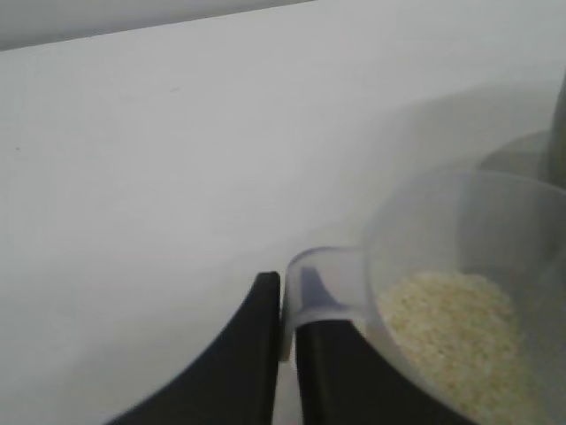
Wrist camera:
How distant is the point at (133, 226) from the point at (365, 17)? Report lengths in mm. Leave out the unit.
273
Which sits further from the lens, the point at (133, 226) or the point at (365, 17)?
point at (365, 17)
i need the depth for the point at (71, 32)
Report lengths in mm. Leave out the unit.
324
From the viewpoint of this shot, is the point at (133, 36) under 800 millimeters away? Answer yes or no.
Yes
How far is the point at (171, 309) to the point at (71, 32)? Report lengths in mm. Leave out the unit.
243
